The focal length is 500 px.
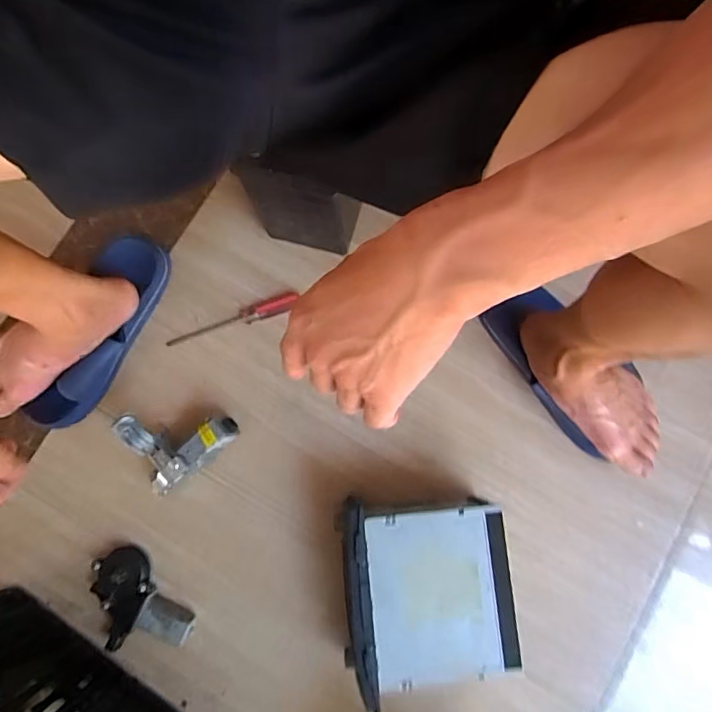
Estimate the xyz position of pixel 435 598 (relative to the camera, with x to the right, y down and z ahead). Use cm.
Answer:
(8.7, 26.4, 53.8)

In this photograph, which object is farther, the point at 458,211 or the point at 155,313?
the point at 155,313

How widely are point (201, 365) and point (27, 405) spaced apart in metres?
0.226

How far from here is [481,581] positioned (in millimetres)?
536

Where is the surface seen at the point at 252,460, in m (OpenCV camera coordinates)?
(-0.141, 0.143, 0.686)

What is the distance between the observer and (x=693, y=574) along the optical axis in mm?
613

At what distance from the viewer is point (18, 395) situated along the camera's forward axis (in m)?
0.652

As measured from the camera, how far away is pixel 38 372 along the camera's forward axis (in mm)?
640

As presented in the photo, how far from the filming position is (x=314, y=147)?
434 millimetres

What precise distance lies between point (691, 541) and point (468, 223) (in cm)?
63.3

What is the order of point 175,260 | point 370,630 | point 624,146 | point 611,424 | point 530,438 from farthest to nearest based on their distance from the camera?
1. point 175,260
2. point 530,438
3. point 611,424
4. point 370,630
5. point 624,146

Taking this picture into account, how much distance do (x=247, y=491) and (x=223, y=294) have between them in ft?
0.918

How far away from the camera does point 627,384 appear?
616 mm

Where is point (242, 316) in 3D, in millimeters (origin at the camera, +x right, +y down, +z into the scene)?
(-160, -56, 717)

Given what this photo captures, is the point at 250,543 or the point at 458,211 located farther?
the point at 250,543

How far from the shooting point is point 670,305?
0.316 metres

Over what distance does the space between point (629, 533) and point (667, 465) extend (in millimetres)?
105

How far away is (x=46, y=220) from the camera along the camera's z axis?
2.476 feet

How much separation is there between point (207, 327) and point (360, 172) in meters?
0.376

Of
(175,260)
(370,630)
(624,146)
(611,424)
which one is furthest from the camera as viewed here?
(175,260)

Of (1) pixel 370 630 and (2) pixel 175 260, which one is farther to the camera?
(2) pixel 175 260

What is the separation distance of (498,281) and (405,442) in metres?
0.499

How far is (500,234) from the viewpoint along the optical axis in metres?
0.216
